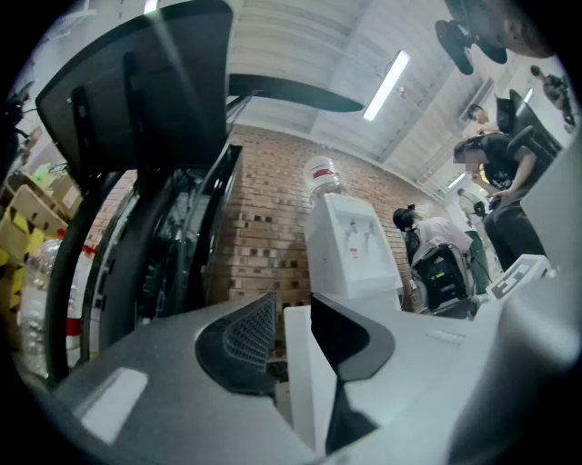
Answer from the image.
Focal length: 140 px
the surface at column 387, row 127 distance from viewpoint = 188 centimeters.
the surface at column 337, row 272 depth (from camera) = 43 centimeters.
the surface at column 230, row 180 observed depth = 43 centimeters.
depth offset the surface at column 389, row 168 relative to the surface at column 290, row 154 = 102 centimeters.
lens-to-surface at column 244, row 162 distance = 112 centimeters.
